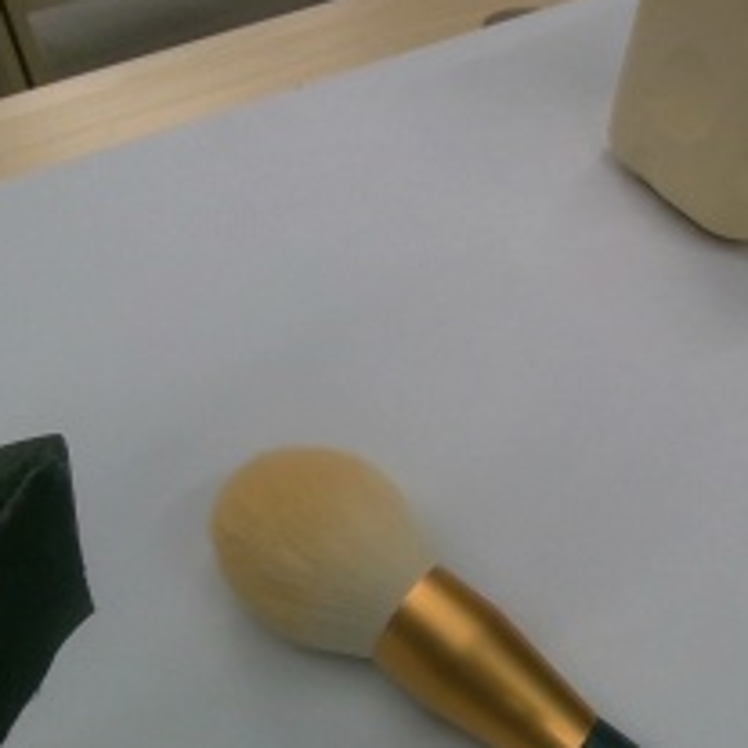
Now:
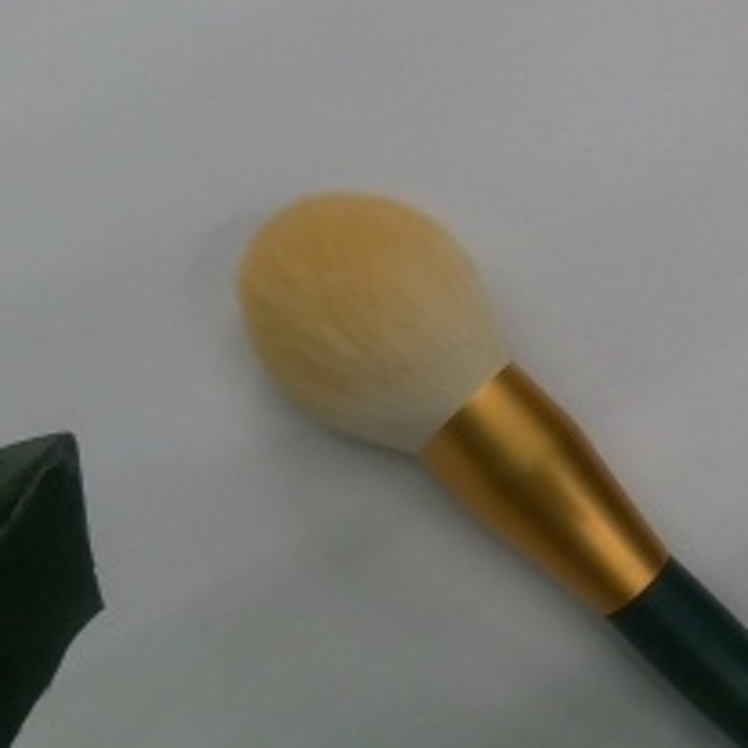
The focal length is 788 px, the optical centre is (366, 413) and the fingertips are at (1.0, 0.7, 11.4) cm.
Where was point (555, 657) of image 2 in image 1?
out of view
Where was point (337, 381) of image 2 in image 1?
[296, 594]
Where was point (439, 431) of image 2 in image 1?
[384, 628]
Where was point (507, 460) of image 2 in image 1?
[444, 645]
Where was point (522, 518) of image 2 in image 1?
[464, 697]
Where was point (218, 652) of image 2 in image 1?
out of view
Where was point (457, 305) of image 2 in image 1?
[388, 520]
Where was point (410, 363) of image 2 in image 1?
[353, 570]
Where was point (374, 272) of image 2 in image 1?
[317, 500]
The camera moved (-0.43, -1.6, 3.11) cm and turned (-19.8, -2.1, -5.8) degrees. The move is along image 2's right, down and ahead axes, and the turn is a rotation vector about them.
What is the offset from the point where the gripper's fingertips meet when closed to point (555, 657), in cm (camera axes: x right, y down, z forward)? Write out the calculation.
Match in image 1: out of view, so can't triangulate
Estimated depth ≈ 15.1 cm
Right of the camera = (x - centre x) · depth / focal length = (555 - 366) · 15.1 / 788 = 3.6 cm
Down from the camera = (y - centre y) · depth / focal length = (657 - 413) · 15.1 / 788 = 4.7 cm
From the fingertips = (right, down, depth) - fingertips = (3.6, 4.7, 15.1) - (1.0, 0.7, 11.4) = (2.6, 4.0, 3.7) cm
Would the fingertips close on that exact spot? no
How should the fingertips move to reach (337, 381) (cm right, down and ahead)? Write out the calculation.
Match in image 1: (296, 594)
Lens distortion: small
Corrected for the turn = (296, 594) rotated by (19.8, 2.1, 5.8) degrees = (322, 312)
Parallax in y = 312 - 381 = -69 px
Pixels from centre = 312 - 413 = -101 px
Depth = (focal length · move down - pixels from centre · move ahead) / parallax = (788 · (-1.6) - (-101) · 3.11) / (-69) = (-1260.8 - (-314.11)) / (-69) = -946.69 / (-69) = 13.7 cm
Right of the camera = (x - centre x) · depth / focal length = (337 - 366) · 13.7 / 788 = -0.5 cm
Down from the camera = (y - centre y) · depth / focal length = (381 - 413) · 13.7 / 788 = -0.6 cm
From the fingertips = (right, down, depth) - fingertips = (-0.5, -0.6, 13.7) - (1.0, 0.7, 11.4) = (-1.5, -1.3, 2.3) cm
Would the fingertips close on that exact spot? no
